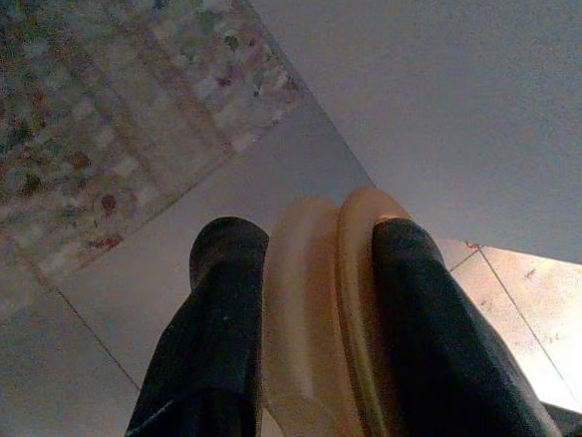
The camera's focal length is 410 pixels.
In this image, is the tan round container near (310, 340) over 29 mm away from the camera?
yes
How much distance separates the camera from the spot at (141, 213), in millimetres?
around 635 mm
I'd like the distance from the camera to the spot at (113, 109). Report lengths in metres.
around 0.619 m
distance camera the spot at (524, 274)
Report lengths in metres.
around 0.781 m
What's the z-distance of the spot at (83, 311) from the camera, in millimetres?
around 631 mm
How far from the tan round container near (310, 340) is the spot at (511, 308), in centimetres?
around 84.4 cm
